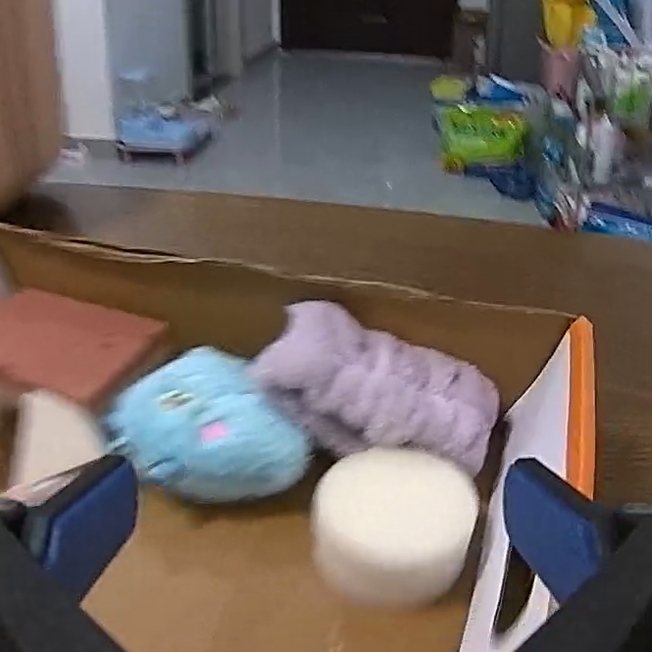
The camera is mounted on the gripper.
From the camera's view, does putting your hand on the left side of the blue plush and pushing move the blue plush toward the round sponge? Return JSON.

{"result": "yes"}

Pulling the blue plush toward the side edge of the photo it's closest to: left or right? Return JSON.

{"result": "left"}

